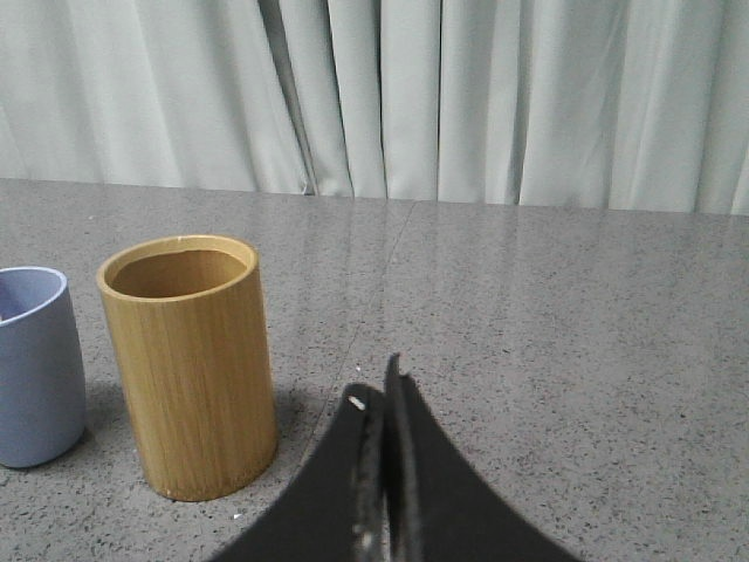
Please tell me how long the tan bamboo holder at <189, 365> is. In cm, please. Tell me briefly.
Approximately 15.1 centimeters.

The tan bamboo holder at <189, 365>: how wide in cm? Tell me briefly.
Probably around 7.7 centimeters.

